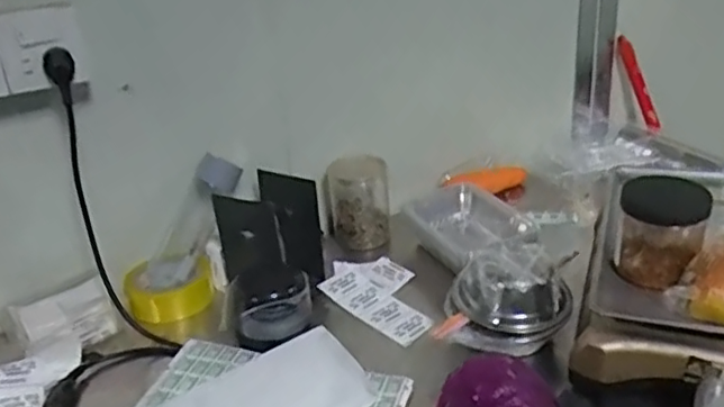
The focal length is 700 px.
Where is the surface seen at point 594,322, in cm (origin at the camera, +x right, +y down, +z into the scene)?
(24.0, 12.3, 71.9)

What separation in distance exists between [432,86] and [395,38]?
143mm

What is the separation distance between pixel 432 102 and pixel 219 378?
0.84m

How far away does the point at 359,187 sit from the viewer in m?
0.98

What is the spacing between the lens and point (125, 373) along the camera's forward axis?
2.659 ft

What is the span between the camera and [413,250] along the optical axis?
1032 millimetres

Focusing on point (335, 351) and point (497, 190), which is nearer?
point (335, 351)

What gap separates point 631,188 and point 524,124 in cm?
56.3

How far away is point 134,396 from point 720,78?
49.32 inches

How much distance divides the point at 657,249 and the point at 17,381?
0.69 m

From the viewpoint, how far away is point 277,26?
1077 millimetres

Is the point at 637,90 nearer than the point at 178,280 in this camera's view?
No

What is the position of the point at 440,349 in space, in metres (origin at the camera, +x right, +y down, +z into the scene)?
(0.086, 0.160, 0.766)

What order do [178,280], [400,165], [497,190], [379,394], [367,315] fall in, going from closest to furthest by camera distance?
1. [379,394]
2. [367,315]
3. [178,280]
4. [497,190]
5. [400,165]

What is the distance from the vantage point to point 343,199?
3.411ft

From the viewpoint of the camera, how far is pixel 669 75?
4.579ft

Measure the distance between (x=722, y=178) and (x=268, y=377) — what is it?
539mm

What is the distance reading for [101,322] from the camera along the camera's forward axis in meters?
0.84

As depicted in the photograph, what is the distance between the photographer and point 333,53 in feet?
4.08

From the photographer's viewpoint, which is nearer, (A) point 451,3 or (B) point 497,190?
(B) point 497,190

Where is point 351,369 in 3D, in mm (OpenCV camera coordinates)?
(-11, 174, 731)

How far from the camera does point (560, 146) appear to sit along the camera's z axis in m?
1.25

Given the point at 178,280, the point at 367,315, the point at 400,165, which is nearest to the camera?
the point at 367,315
